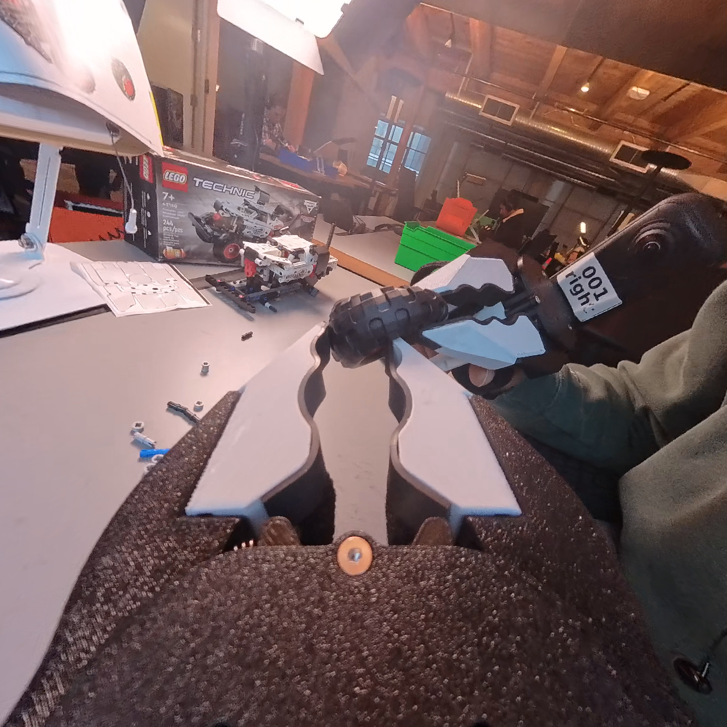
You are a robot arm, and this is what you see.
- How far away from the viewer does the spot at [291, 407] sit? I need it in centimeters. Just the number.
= 9.0
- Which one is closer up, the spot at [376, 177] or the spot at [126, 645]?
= spot at [126, 645]
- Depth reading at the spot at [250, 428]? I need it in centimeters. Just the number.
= 8.2
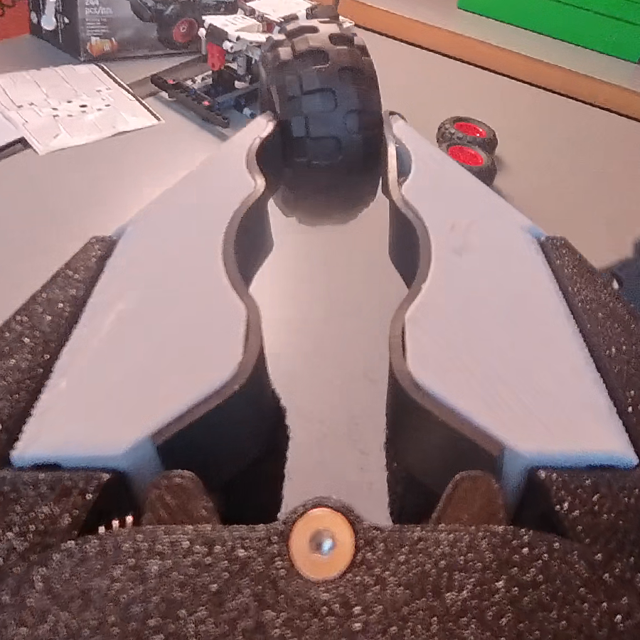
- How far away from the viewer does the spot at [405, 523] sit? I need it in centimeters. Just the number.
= 27.2
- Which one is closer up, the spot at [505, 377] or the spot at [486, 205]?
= spot at [505, 377]
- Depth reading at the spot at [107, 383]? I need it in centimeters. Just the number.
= 7.6
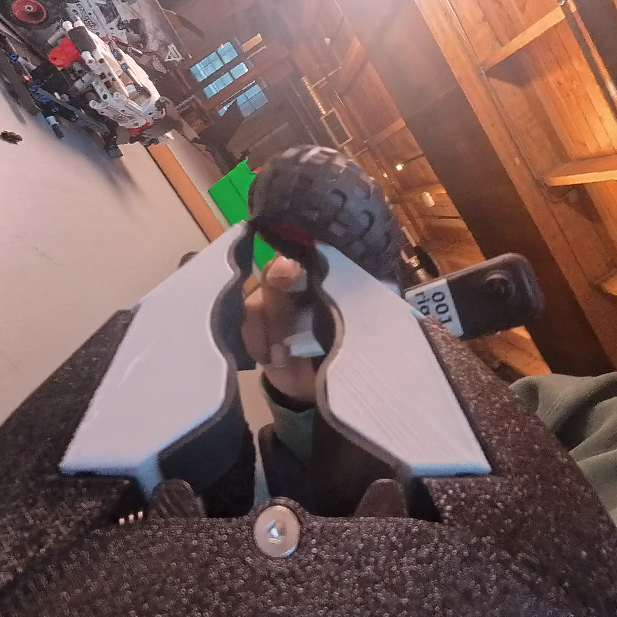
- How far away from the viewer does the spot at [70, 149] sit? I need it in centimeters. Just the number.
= 35.2
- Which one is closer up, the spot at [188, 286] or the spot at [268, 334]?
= spot at [188, 286]
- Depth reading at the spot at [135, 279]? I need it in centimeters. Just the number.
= 32.8
